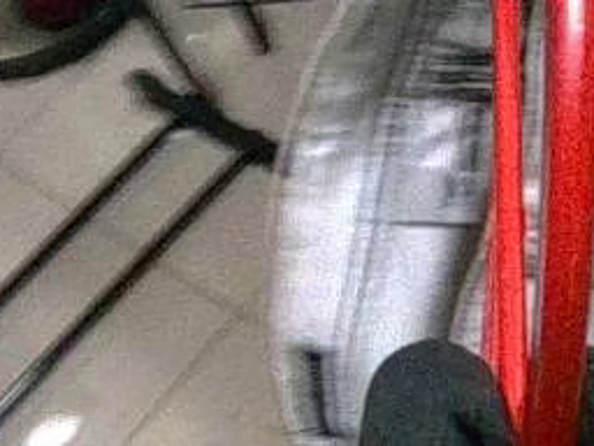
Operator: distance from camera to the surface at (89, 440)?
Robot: about 105.6 centimeters
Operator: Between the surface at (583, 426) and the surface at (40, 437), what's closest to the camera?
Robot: the surface at (583, 426)
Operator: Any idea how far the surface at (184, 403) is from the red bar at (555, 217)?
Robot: about 99.2 centimeters
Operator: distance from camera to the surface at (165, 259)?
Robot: about 116.3 centimeters
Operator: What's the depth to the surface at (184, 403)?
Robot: about 102.6 centimeters
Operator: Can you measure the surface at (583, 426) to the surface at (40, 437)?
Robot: about 108.7 centimeters
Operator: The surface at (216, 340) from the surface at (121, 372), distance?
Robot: about 12.2 centimeters
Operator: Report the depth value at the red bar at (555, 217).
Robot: about 6.3 centimeters
